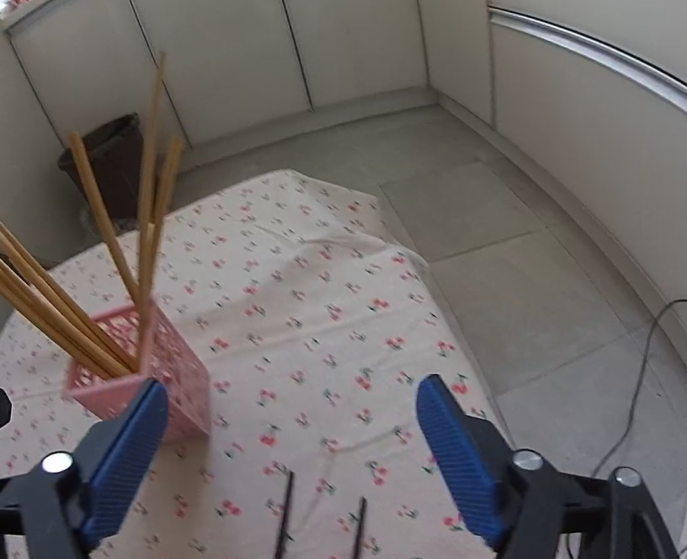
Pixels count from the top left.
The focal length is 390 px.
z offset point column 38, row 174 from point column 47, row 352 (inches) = 17
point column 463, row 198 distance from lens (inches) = 34
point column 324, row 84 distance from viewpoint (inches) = 43
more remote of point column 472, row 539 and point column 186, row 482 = point column 186, row 482
